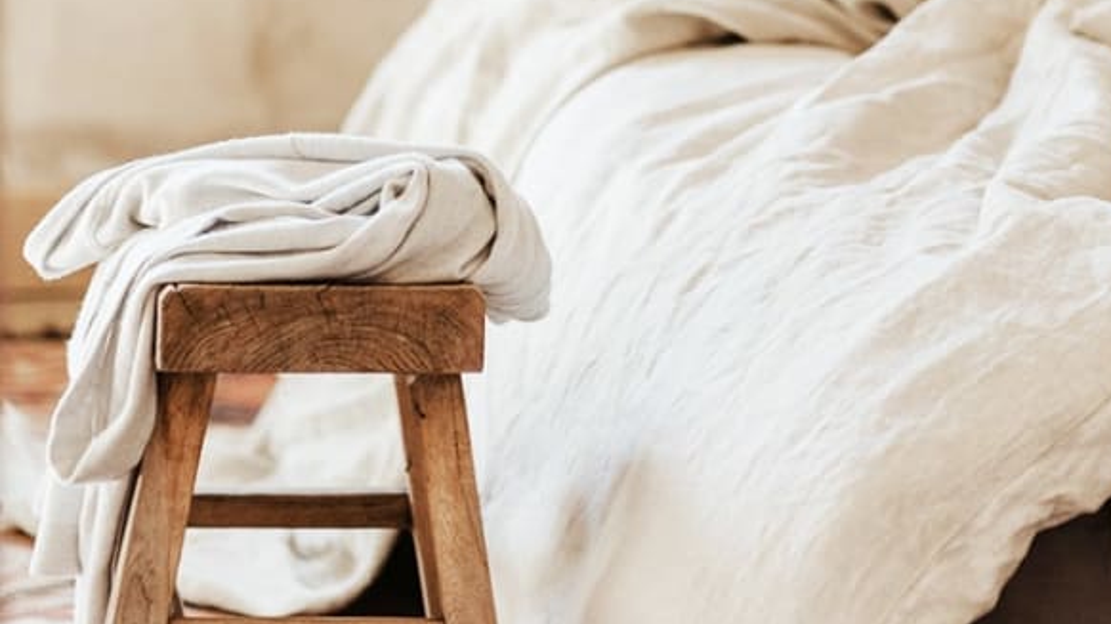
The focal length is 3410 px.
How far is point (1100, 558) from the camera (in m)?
2.275
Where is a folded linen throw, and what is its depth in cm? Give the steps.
Location: (235, 245)
Edges: (48, 439), (453, 149)
Apparent size = √((453 - 48)² + (439 - 149)²) = 498 px
Physical size ≈ 35.9 cm
Distance from the camera = focal length · physical size / apparent size = 3410 · 35.9 / 498 = 245.8 cm
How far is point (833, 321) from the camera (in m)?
2.384
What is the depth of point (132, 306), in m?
2.391
